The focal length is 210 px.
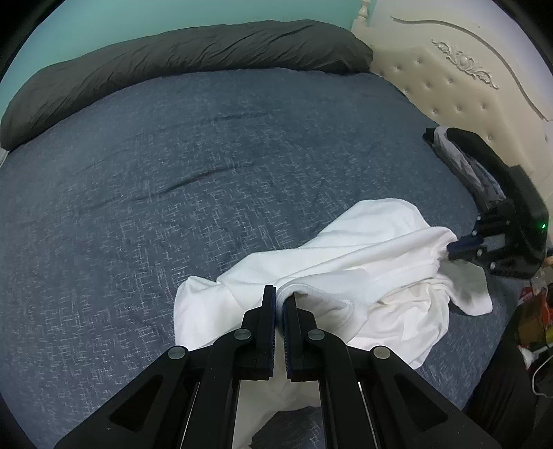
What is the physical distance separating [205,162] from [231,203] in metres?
0.100

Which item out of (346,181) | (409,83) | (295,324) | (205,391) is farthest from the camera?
(409,83)

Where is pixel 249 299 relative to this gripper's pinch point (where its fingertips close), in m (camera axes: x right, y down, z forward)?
(-0.023, 0.021, 0.043)

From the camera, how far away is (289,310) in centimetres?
9.9

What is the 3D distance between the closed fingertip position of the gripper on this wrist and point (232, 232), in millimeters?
151

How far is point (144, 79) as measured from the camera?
1.682 ft

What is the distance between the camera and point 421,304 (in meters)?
0.211

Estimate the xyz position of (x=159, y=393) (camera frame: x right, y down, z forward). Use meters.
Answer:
(-0.037, 0.051, 0.045)

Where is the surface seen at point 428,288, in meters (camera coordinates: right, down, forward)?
(0.188, 0.069, 0.210)

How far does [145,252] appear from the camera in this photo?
0.741ft

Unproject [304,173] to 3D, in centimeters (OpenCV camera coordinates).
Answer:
(4.6, -10.2, 35.3)

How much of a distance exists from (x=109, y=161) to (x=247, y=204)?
296 mm

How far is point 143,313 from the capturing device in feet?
0.611

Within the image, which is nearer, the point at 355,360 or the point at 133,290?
the point at 355,360

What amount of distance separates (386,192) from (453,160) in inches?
15.86

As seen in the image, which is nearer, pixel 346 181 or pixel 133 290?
pixel 133 290

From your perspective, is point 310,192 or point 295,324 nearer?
point 295,324

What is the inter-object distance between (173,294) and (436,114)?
3.978 ft

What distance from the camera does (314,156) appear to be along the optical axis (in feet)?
1.261

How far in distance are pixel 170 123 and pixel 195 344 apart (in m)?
0.440

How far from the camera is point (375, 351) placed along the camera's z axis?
0.067m

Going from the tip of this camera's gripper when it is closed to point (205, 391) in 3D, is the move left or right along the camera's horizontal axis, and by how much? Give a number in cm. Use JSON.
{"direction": "left", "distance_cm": 2.2}

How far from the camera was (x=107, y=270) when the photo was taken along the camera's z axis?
0.201 metres

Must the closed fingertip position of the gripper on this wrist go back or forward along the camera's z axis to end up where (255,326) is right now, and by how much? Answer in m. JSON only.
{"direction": "back", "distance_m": 0.042}

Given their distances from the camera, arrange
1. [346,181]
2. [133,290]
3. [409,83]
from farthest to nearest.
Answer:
[409,83]
[346,181]
[133,290]

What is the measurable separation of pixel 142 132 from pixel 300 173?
0.350m

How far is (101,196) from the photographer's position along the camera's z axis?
25.6 centimetres
